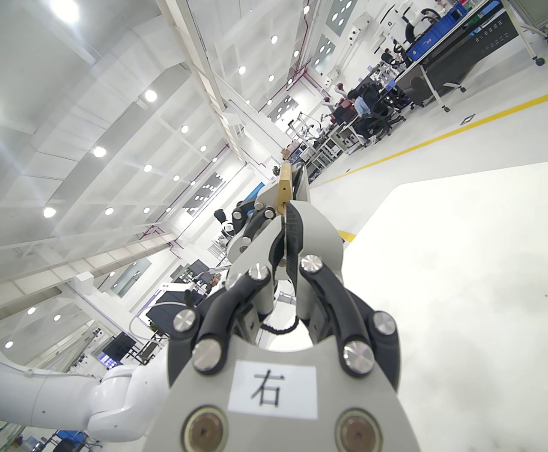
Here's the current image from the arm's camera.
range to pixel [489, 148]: 1523 millimeters
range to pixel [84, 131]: 3132 millimeters
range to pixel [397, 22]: 3210 millimeters
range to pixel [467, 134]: 1911 millimeters
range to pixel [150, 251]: 6565 millimeters
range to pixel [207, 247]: 6771 millimeters
